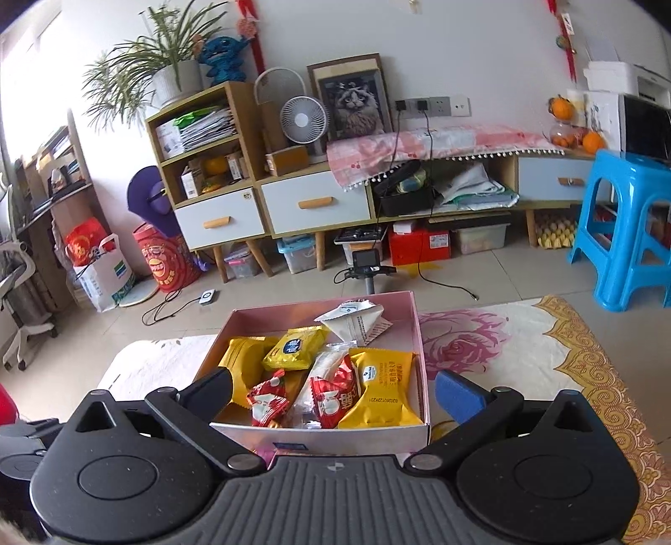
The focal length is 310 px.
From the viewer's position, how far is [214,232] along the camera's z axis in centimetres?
115.7

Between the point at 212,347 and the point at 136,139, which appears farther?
the point at 136,139

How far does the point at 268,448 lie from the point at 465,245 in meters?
1.068

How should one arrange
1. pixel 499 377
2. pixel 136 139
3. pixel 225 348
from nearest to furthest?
pixel 499 377, pixel 225 348, pixel 136 139

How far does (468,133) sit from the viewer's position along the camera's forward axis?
92.4 centimetres

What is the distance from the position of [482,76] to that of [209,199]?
1214mm

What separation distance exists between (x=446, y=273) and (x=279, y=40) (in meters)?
1.154

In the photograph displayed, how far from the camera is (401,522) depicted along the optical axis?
40mm

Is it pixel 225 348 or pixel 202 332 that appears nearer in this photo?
pixel 225 348

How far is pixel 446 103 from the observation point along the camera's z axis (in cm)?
103.9

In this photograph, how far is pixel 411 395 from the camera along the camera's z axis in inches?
11.46

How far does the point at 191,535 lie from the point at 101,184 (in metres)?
2.021

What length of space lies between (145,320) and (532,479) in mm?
1512

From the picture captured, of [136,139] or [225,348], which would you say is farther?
[136,139]

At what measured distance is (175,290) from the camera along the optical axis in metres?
1.395

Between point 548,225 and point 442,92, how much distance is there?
713mm

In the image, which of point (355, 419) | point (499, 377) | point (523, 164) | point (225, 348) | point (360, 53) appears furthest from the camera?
point (360, 53)

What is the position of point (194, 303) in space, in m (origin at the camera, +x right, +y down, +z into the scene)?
(-0.615, 0.031, 1.254)

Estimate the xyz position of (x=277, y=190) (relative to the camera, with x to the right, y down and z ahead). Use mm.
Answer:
(-209, -373, 1047)

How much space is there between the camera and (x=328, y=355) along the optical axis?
34.3cm

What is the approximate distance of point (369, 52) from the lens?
951 millimetres

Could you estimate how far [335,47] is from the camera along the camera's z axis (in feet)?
3.117

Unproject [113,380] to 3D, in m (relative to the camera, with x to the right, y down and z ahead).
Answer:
(-0.382, 0.143, 0.417)
